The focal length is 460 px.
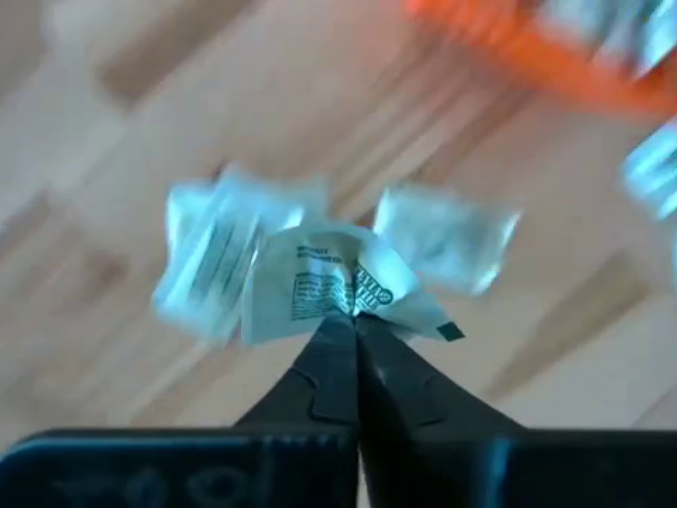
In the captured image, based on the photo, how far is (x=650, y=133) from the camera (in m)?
0.214

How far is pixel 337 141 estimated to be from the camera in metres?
0.184

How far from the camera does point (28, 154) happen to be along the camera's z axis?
0.160 meters

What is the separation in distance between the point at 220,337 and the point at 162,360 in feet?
0.083

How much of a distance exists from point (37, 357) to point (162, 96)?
11.3 centimetres

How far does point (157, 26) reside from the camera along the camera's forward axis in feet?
0.536

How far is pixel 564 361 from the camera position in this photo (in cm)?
22.5

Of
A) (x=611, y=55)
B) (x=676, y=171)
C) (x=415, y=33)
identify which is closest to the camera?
(x=611, y=55)

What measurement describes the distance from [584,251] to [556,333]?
0.040 metres

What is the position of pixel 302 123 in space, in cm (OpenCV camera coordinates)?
(-1.5, -5.1, 18.0)

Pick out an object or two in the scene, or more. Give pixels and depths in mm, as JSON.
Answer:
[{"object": "table", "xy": [113, 374], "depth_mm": 180}]

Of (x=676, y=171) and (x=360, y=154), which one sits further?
(x=676, y=171)

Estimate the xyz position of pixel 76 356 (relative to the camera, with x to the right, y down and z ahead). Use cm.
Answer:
(-10.5, 4.1, 17.6)

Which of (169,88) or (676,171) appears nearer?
(169,88)

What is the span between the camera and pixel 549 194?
0.208 metres

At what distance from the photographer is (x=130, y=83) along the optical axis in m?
0.164

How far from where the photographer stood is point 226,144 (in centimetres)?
17.5
